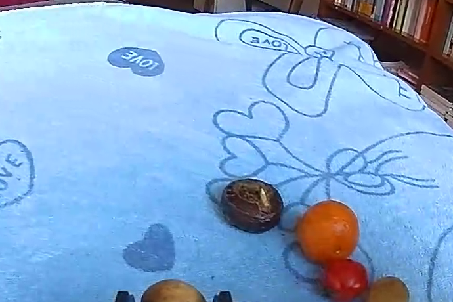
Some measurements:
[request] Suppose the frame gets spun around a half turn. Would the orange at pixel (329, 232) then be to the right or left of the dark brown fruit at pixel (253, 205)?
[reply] Left.
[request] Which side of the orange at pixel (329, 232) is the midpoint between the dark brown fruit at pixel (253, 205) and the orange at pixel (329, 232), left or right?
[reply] Left.
